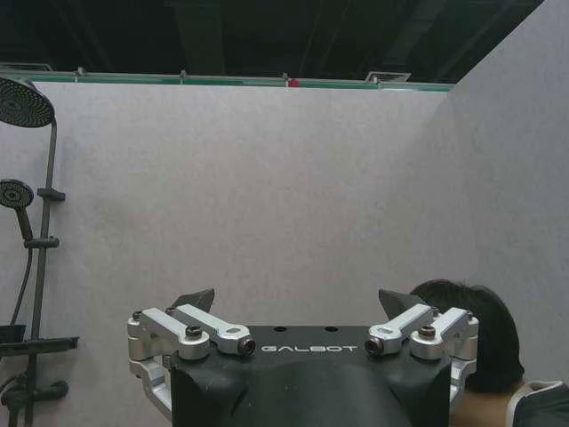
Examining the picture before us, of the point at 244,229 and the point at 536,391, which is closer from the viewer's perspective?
the point at 536,391

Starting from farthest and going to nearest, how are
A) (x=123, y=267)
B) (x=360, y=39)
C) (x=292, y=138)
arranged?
(x=360, y=39) → (x=292, y=138) → (x=123, y=267)

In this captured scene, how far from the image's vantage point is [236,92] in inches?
60.38

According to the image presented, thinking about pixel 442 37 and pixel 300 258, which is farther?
pixel 442 37

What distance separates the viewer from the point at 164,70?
14.771 feet

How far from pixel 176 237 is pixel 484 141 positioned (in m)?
1.39

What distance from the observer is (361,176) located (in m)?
1.60

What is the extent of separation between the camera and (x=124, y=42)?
13.254ft

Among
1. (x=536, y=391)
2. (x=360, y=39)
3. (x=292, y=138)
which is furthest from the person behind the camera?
(x=360, y=39)

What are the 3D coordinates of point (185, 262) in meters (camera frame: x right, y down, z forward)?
(-0.385, 0.187, 1.404)

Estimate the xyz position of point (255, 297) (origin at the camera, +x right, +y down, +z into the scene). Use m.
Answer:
(-0.103, 0.328, 1.412)

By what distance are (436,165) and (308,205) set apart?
0.67 m

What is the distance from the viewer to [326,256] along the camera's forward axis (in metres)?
1.49

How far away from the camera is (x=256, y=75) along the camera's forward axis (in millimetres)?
4767

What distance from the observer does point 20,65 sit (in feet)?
11.68

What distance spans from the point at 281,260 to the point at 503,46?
1.26 m

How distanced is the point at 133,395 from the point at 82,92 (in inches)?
49.60

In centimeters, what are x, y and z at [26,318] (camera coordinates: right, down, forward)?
(-94.2, 37.5, 127.8)

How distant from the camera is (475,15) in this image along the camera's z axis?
3928mm

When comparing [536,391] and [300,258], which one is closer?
[536,391]

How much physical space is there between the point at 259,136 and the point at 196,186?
359 millimetres

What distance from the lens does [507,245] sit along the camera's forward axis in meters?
1.42

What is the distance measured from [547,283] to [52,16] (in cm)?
474.5
